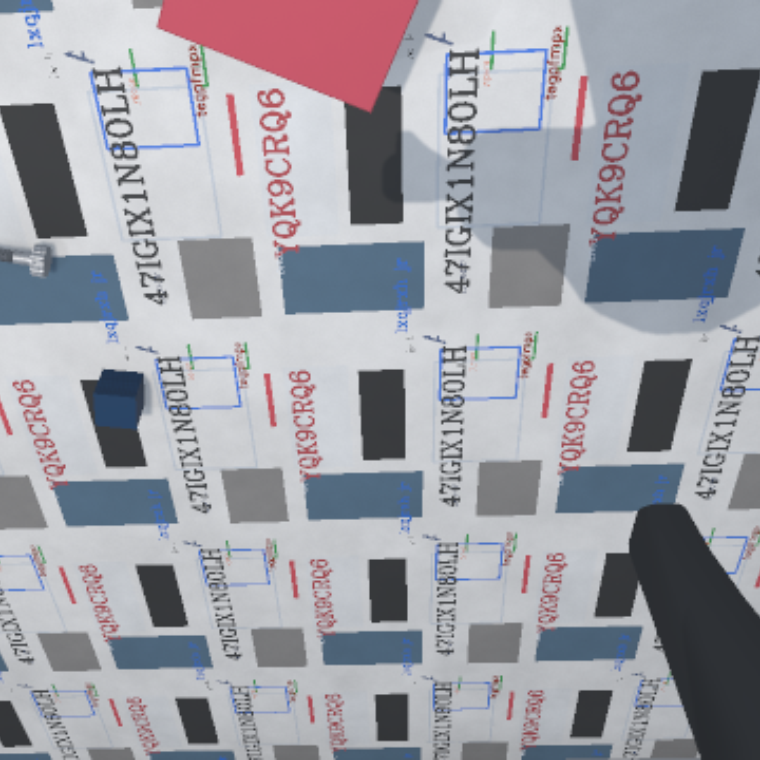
Relative to my gripper, is the spot at pixel (x=134, y=100) on the left or the right? left
After a 0.15 m push forward along its pointing axis, is the end effector still shy of the bolt at pixel (x=32, y=260)? yes
how far ahead of the gripper tips is the cube at pixel (x=119, y=400) along its axis approximately 0.341 m
how far left-right is the cube at pixel (x=119, y=400) relative to the hand left: 0.136 m
